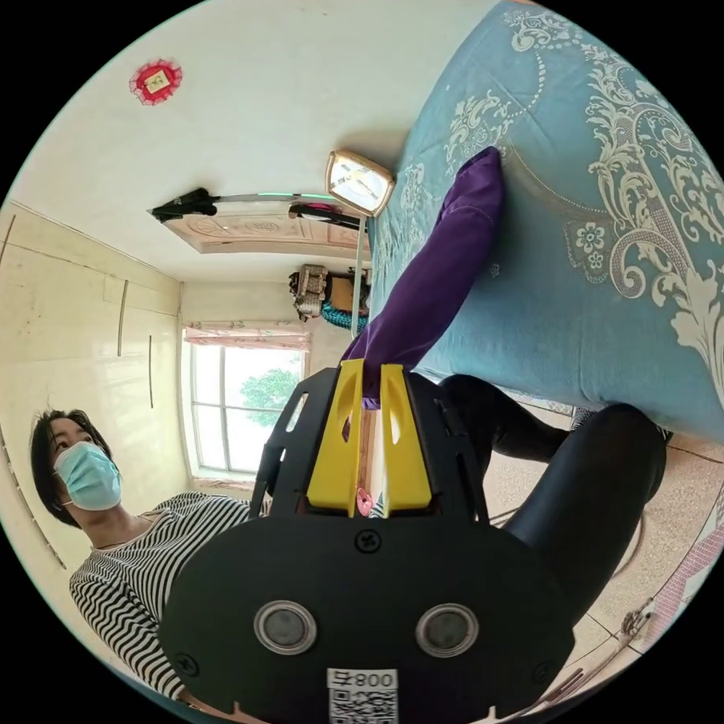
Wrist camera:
For the spot at [479, 345] versus the spot at [181, 434], the deeper object is the spot at [181, 434].
Relative to the camera, the spot at [200, 410] sits at a depth of 276 centimetres.
The 3D distance between the spot at [266, 342] and the spot at [181, 434] comes to 202 centimetres.
From the camera's viewpoint, the closer of the spot at [551, 236] and the spot at [266, 342] is the spot at [551, 236].
As the crow flies, the spot at [551, 236] to the spot at [479, 345] is 16 centimetres.
The camera is separated from the spot at [325, 268] by 191 centimetres.
